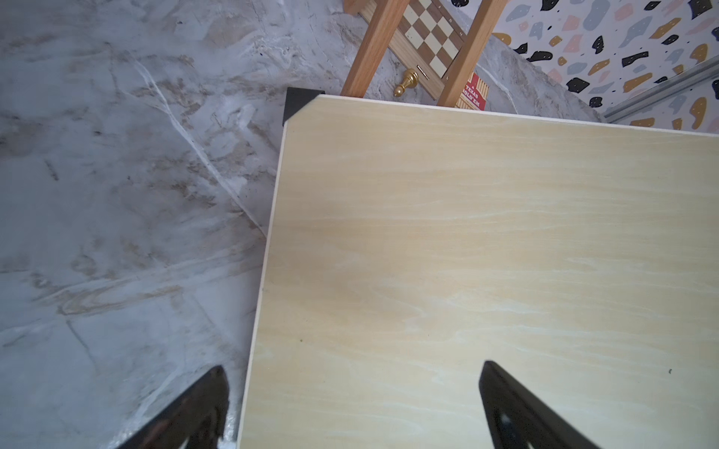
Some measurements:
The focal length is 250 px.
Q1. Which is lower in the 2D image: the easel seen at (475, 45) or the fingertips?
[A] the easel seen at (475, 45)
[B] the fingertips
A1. B

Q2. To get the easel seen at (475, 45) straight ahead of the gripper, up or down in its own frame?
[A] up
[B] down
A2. A

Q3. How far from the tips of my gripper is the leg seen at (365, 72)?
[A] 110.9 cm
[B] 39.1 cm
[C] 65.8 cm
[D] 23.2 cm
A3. D

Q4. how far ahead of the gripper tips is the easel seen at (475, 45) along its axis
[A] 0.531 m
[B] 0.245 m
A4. B

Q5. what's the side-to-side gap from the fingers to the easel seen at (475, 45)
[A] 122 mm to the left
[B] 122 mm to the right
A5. B

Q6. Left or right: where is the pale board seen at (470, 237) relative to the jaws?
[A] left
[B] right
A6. B

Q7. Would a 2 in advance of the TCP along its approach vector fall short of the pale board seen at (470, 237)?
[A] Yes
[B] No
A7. A

